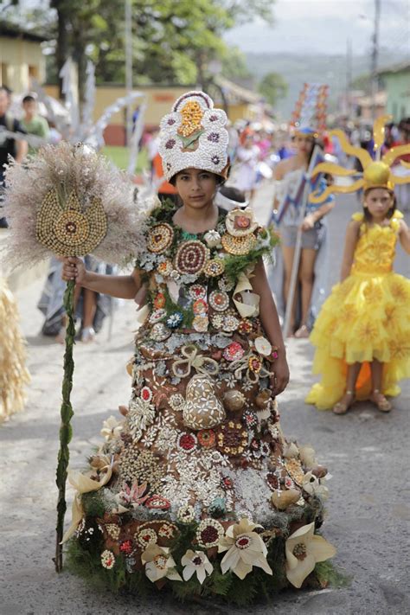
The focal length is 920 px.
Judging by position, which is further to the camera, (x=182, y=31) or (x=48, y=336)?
(x=182, y=31)

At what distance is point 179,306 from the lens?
3.95 meters

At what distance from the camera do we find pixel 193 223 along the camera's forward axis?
4031 millimetres

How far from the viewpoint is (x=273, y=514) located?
12.2 feet

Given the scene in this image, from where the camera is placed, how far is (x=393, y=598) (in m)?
3.83

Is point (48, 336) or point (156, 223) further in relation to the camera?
point (48, 336)

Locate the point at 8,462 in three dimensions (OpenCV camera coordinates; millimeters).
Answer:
(-1198, 943, 5582)

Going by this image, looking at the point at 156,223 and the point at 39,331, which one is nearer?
the point at 156,223

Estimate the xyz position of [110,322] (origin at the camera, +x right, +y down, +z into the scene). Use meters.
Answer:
(-0.91, 0.14, 8.77)

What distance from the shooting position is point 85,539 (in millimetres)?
3799

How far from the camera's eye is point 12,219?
3.84 m

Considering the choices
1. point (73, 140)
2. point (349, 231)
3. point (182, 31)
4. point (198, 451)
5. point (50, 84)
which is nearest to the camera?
point (198, 451)

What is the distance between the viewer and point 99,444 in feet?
19.3

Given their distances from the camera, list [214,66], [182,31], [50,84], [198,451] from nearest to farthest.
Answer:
[198,451], [214,66], [182,31], [50,84]

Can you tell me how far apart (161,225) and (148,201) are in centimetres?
31

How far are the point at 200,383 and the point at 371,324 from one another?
290 cm

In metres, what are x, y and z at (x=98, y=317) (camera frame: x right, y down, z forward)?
(-1.05, 0.09, 9.01)

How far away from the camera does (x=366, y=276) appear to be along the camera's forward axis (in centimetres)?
661

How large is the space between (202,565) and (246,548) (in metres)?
0.18

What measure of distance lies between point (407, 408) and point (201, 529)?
11.5 ft

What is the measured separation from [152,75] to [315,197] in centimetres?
5301

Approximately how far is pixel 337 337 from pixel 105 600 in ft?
10.5

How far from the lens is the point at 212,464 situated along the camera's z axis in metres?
3.76
